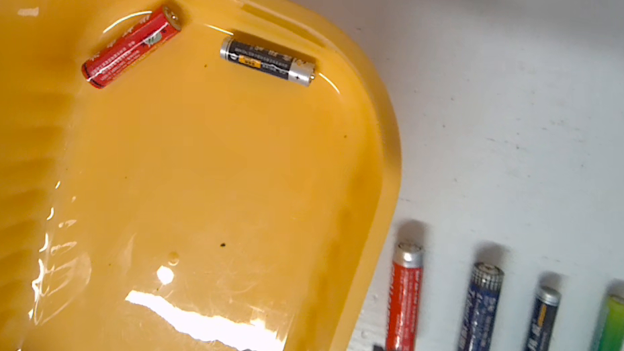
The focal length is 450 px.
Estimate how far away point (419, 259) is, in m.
0.198
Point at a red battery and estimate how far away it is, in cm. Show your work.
Location: (133, 46)
Endpoints: (86, 80), (175, 15)
Span in the image = √((175 − 86)² + (80 − 15)²) = 110 px
Actual span ≈ 4.9 cm
Depth = focal length × actual span / span in the image = 450 × 4.9 / 110 = 20.0 cm
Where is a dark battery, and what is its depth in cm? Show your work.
Location: (269, 58)
Endpoints: (222, 45), (314, 76)
Span in the image = √((314 − 222)² + (76 − 45)²) = 97 px
Actual span ≈ 4.3 cm
Depth = focal length × actual span / span in the image = 450 × 4.3 / 97 = 19.9 cm
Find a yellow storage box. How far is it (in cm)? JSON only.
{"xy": [393, 164], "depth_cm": 14.3}
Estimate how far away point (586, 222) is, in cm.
19.9
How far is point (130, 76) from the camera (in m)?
0.213
